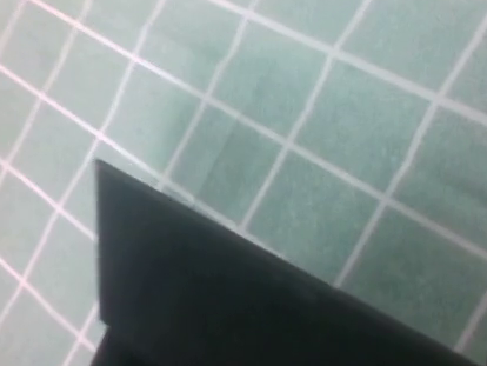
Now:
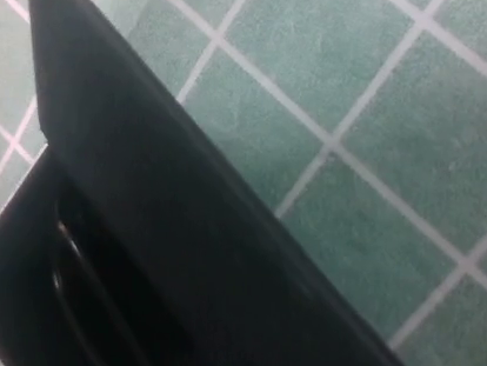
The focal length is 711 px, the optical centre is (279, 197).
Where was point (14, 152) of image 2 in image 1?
[80, 344]
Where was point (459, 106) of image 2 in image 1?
[419, 254]
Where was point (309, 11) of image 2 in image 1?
[306, 203]
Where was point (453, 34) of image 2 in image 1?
[407, 206]
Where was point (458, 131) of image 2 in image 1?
[421, 271]
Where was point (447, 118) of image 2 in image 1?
[412, 263]
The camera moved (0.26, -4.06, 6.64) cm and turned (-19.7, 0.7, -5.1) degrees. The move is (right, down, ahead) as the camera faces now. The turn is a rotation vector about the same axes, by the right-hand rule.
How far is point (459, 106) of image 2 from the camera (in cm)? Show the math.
Match in image 1: (419, 254)
Lens distortion: small
Without the rotation = (419, 254) rotated by (19.7, -0.7, 5.1) degrees = (419, 18)
Disparity in y = 18 - 106 = -88 px
Pixels from centre = 18 - 197 = -179 px
Depth = (focal length · move down - pixels from centre · move ahead) / disparity = (711 · (-4.06) - (-179) · 6.64) / (-88) = (-2886.66 - (-1188.56)) / (-88) = -1698.1 / (-88) = 19.3 cm
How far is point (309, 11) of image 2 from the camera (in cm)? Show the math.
Match in image 1: (306, 203)
Lens distortion: small
Without the rotation = (306, 203) rotated by (19.7, -0.7, 5.1) degrees = (309, -48)
Disparity in y = -48 - 11 = -59 px
Pixels from centre = -48 - 197 = -245 px
Depth = (focal length · move down - pixels from centre · move ahead) / disparity = (711 · (-4.06) - (-245) · 6.64) / (-59) = (-2886.66 - (-1626.8)) / (-59) = -1259.86 / (-59) = 21.4 cm
